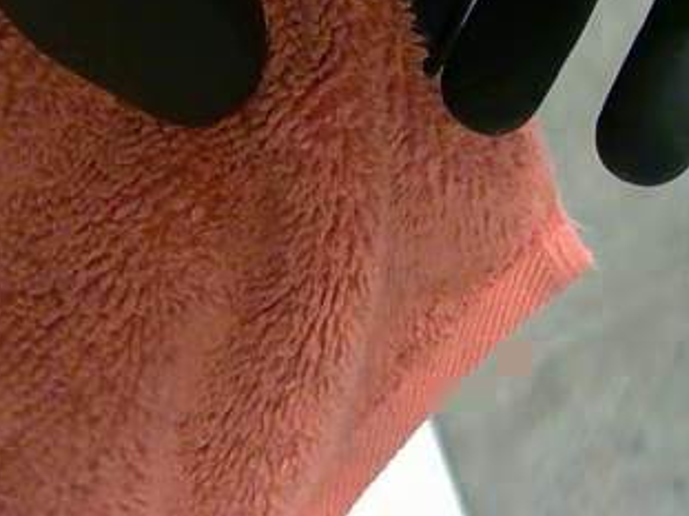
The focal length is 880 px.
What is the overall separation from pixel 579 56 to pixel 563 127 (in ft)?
0.216

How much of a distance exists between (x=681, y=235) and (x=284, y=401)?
1.970ft

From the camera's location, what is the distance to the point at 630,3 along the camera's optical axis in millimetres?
725

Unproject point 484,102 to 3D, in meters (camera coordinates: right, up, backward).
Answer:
(0.020, 0.022, -0.120)

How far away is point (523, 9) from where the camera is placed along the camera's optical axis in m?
0.121

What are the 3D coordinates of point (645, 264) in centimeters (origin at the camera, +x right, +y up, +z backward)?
(23.4, -0.5, -67.2)

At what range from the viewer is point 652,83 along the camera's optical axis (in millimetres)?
120

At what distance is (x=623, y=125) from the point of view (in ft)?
0.404

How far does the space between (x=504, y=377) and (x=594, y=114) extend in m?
0.234

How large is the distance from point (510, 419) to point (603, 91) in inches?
11.16

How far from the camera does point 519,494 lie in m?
0.699

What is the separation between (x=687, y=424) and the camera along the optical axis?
2.068 ft

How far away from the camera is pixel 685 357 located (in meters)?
0.640

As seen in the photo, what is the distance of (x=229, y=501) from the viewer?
126 millimetres
